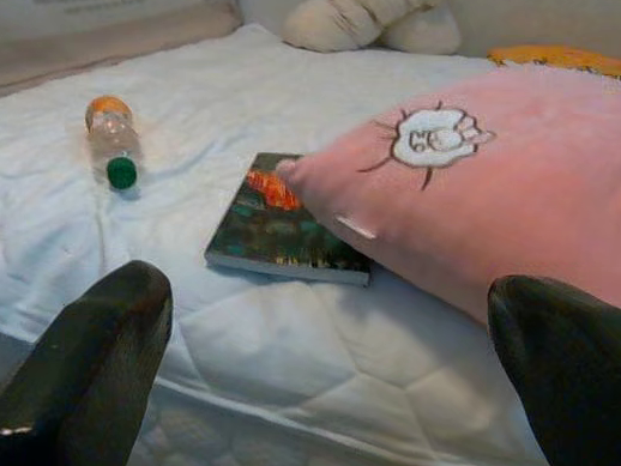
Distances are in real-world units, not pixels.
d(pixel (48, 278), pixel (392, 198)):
31.2 cm.
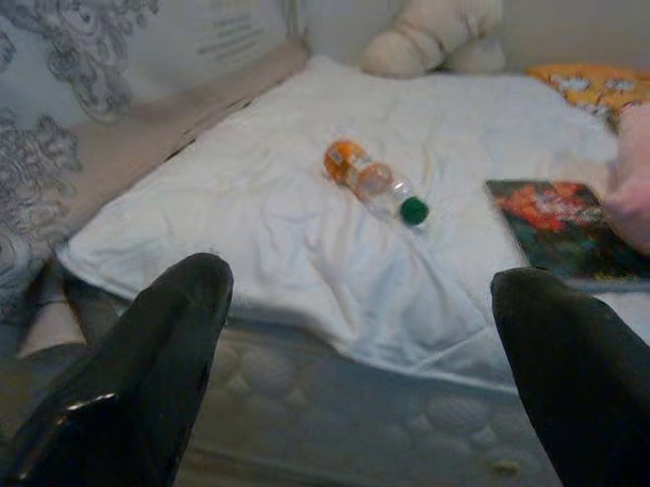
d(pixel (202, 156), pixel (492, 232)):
45.7 cm.
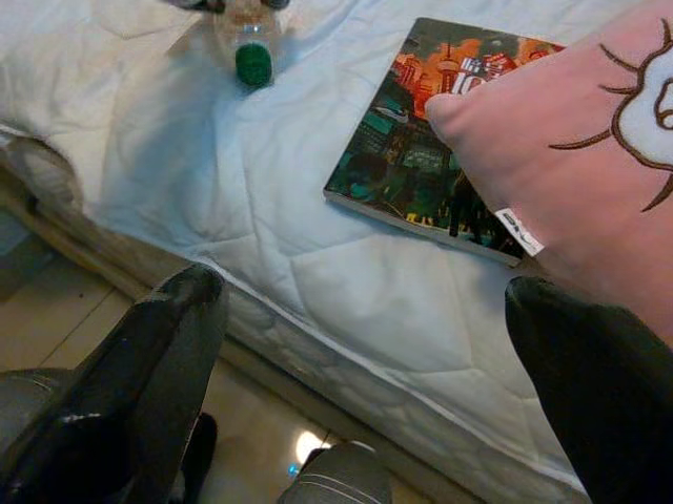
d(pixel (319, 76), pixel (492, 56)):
14.6 cm.
